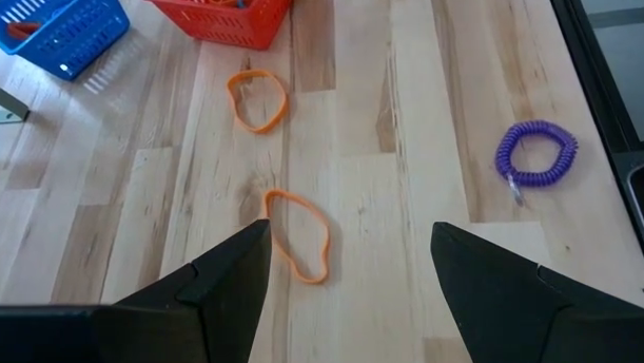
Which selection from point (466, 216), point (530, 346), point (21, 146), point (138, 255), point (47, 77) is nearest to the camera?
point (530, 346)

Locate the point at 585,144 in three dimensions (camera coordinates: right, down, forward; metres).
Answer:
(0.180, -0.026, 0.233)

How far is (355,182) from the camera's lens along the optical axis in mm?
250

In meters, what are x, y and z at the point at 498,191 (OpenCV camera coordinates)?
(0.119, 0.007, 0.230)

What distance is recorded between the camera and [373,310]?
8.42 inches

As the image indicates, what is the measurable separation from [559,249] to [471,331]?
0.167 metres

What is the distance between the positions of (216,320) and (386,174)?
0.197m

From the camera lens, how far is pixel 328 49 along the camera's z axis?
0.304m

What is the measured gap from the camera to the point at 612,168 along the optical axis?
0.224 m

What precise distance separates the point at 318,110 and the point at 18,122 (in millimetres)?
303

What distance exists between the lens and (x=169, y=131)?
297 millimetres

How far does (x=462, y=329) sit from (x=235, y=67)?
0.292 meters

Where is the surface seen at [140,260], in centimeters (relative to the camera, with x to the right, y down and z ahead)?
(-13.6, 5.9, 25.4)

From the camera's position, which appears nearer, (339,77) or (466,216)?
(466,216)

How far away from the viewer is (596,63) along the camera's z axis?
25.4 cm

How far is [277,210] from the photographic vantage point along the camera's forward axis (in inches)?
9.89

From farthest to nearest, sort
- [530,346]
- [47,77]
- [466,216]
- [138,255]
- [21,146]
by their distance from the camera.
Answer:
[47,77]
[21,146]
[138,255]
[466,216]
[530,346]

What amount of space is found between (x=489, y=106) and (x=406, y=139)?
0.068 meters

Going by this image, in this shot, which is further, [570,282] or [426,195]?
[426,195]

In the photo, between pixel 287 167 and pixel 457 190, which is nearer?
pixel 457 190

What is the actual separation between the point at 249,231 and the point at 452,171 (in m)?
0.184

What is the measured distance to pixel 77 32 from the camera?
31.8cm

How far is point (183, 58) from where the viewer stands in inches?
12.99
